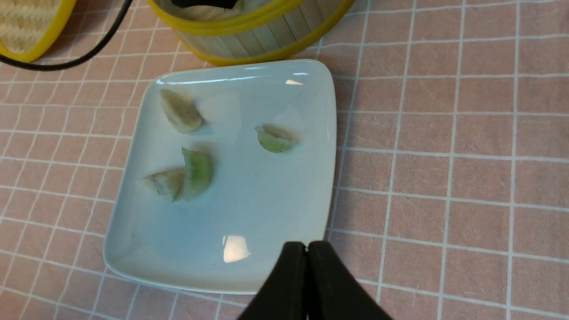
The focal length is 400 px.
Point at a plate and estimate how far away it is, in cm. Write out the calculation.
Location: (249, 209)
Edge pixels: (211, 292), (231, 66)
Span in the image = sqrt((231 - 211)**2 + (292 - 66)**2) = 227 px
Real span ~ 23.6 cm
Distance = focal length * real span / span in the image = 400 * 23.6 / 227 = 41.6 cm
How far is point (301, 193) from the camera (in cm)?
37.6
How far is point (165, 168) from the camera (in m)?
0.442
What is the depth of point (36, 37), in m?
0.582
